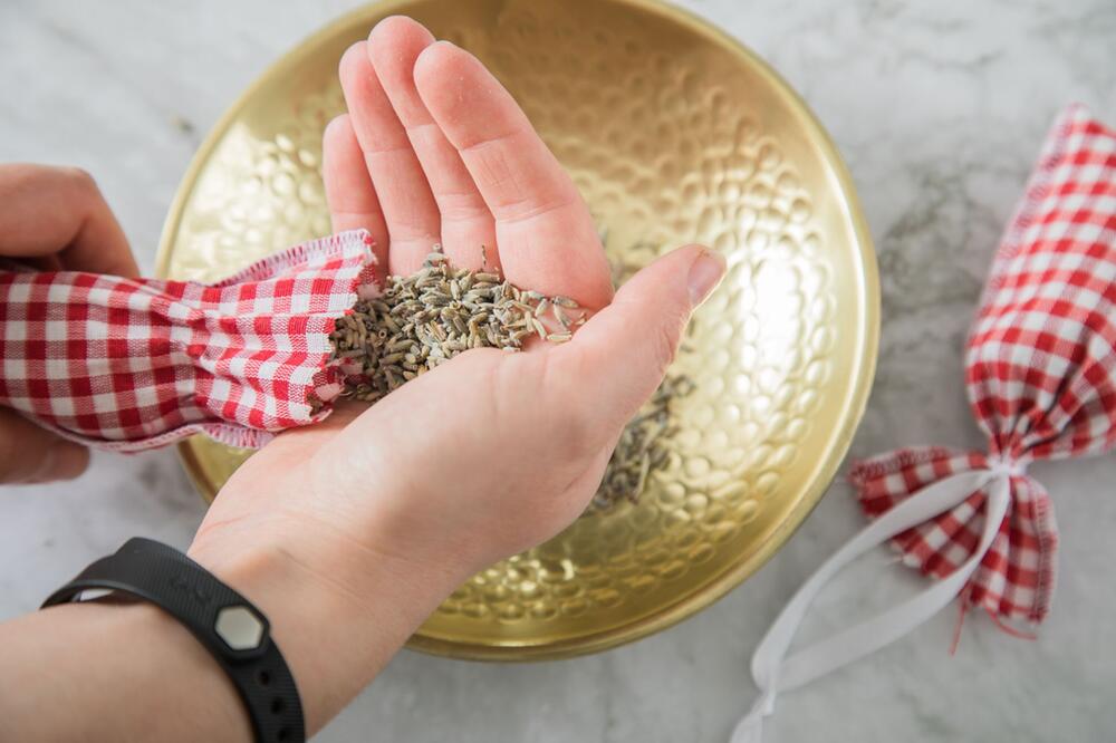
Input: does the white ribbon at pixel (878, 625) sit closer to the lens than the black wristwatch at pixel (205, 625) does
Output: No
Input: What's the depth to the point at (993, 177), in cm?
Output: 42.9
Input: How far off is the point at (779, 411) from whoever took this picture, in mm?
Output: 382
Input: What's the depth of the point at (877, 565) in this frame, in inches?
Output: 16.3
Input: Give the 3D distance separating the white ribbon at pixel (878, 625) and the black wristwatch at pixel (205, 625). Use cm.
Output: 22.0
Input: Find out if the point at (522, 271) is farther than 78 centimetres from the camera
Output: No
